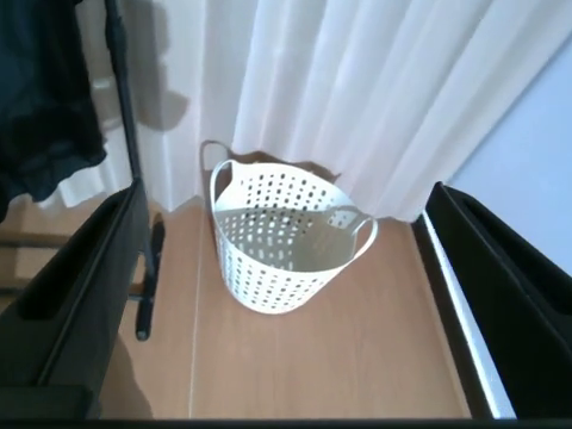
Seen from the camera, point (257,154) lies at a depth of 1199 mm.
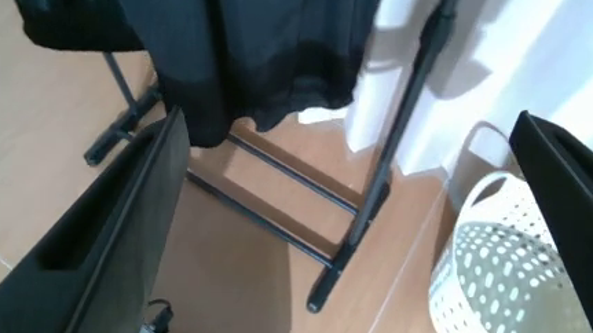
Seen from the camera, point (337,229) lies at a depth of 1217 mm.
